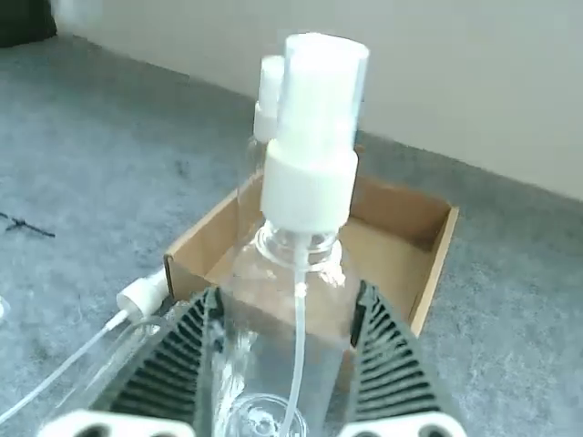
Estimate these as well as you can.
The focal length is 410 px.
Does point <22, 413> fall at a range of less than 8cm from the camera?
No.

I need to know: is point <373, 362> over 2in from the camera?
Yes.

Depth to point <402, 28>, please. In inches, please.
16.3in.

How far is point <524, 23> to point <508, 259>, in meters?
0.210m.

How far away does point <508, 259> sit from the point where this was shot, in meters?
0.336m.

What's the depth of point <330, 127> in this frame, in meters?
0.085m.

